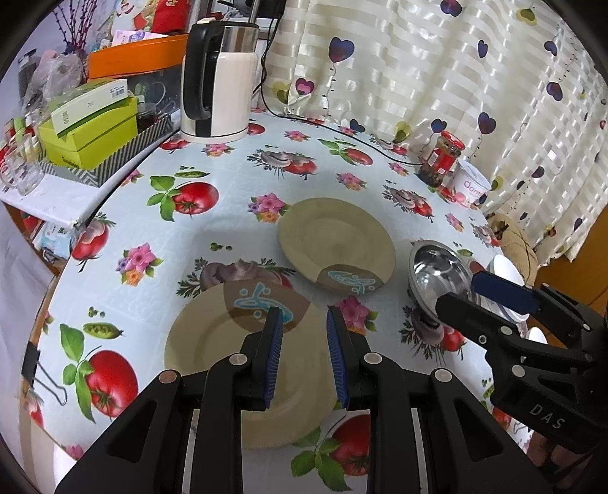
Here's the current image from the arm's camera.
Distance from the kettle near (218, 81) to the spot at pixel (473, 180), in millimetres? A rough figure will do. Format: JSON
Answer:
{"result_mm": 562}
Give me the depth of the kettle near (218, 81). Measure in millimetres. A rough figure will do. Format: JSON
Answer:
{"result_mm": 284}
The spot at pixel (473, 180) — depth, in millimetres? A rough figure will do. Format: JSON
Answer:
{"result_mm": 419}
